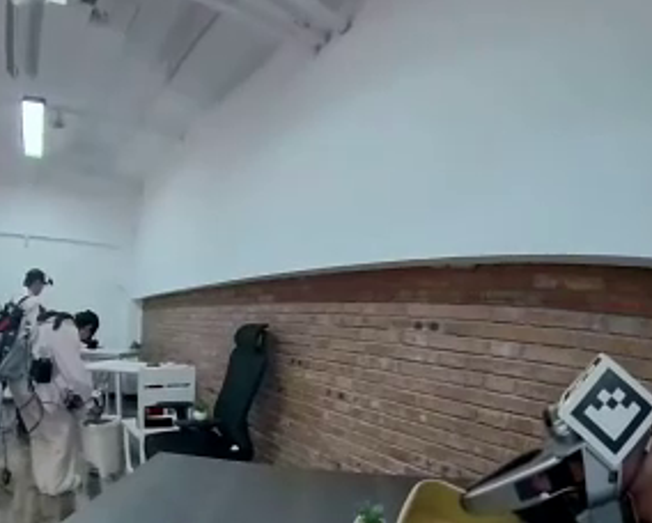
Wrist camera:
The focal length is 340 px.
Operator: Tell me the distance between the camera and the surface at (x=593, y=411).
1: 0.7 feet 2: 0.3 feet
Robot: 1
Operator: Find the distance between the surface at (x=402, y=425) and the surface at (x=239, y=118).
1: 18.4 feet 2: 12.2 feet 3: 27.6 feet 4: 8.1 feet
Robot: 4
Operator: Which is closer to the camera if you compare the surface at (x=609, y=377) and the surface at (x=506, y=125)?
1: the surface at (x=609, y=377) 2: the surface at (x=506, y=125)
Robot: 1
